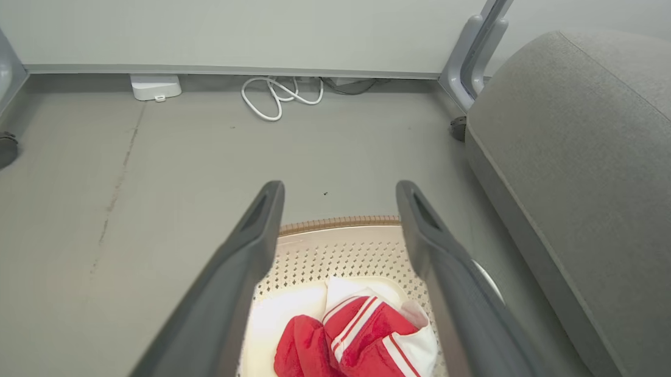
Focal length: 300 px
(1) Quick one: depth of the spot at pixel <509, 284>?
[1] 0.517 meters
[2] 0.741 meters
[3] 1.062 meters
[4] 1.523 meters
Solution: [1]
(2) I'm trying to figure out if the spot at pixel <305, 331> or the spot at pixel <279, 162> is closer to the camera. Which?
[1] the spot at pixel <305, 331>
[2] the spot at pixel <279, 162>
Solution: [1]
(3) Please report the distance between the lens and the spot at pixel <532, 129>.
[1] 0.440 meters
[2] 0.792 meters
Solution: [1]
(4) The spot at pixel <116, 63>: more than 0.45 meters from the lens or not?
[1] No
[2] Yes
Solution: [2]
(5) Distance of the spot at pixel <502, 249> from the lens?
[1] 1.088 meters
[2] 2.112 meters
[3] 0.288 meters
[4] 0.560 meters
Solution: [4]
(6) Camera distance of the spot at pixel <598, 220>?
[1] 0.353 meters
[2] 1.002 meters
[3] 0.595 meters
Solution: [1]
